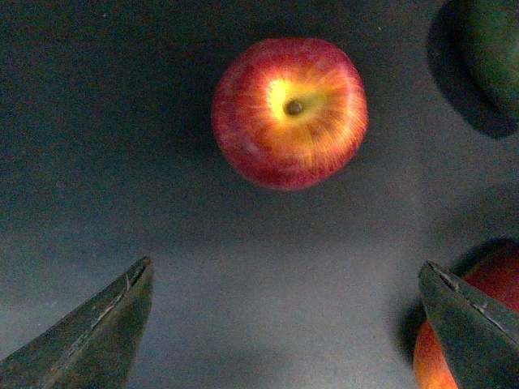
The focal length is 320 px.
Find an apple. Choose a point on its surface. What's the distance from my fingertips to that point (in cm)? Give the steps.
Where the fingertips would meet: pixel (285, 270), depth: about 10.0 cm
Apple: pixel (289, 115), depth: about 14.7 cm
Forward = object depth - fingertip depth = 14.7 - 10.0 = 4.7 cm
Right of the fingertips: about 0.6 cm
Down from the fingertips: about -6.0 cm
Straight-line distance = sqrt(forward^2 + right^2 + down^2) = sqrt(4.7^2 + 0.6^2 + (-6.0)^2) = 7.6 cm
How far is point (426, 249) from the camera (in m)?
0.202
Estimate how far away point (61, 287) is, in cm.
20.8
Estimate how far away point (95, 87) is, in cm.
21.1
